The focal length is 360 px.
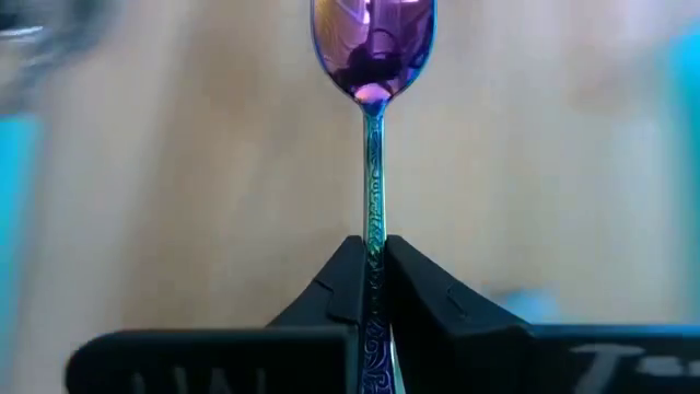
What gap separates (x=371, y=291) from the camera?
90 millimetres

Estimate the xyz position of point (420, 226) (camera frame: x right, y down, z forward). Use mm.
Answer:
(27, 11, 133)

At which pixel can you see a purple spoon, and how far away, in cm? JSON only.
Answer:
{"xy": [372, 45], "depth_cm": 10.8}

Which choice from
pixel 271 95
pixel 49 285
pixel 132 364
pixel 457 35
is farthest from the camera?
pixel 457 35

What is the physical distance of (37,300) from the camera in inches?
4.23

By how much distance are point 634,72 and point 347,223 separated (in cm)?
16.1

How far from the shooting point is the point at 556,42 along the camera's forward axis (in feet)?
0.551

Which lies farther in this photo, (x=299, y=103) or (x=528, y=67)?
(x=528, y=67)

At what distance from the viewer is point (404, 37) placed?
10.8 centimetres

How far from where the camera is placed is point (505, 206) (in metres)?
0.141

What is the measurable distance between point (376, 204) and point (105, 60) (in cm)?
11.4

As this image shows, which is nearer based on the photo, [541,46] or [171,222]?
[171,222]

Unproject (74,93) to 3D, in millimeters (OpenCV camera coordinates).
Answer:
(-97, -36, 125)

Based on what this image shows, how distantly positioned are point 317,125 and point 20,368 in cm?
11.8

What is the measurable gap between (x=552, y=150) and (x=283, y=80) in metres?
0.116

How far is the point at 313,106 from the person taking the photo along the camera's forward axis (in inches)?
5.47

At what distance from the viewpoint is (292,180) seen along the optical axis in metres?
0.130

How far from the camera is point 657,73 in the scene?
17.3 cm
